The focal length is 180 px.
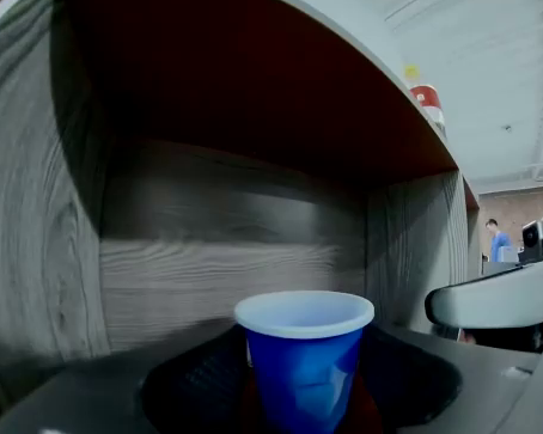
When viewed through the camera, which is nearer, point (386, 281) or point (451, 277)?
point (451, 277)

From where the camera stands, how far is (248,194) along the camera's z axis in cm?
17.5

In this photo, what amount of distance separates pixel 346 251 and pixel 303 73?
0.20 metres

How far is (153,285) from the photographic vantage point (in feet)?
0.43

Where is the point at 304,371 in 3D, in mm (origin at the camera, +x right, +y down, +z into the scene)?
(11, 61, 55)

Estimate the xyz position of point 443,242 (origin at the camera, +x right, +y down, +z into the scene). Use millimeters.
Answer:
(181, 22, 139)

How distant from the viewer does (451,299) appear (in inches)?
2.65

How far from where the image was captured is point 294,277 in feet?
0.61

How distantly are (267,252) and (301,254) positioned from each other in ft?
0.14

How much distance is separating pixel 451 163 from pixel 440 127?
0.13m

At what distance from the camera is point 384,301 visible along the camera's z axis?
19.3cm

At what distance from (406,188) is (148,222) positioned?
27.3 centimetres

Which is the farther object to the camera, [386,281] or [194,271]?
[386,281]

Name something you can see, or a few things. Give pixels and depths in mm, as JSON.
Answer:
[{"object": "cup", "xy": [305, 361], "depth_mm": 55}]

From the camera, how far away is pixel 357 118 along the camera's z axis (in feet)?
0.35

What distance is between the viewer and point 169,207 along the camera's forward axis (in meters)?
0.15

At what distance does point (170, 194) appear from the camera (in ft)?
0.48
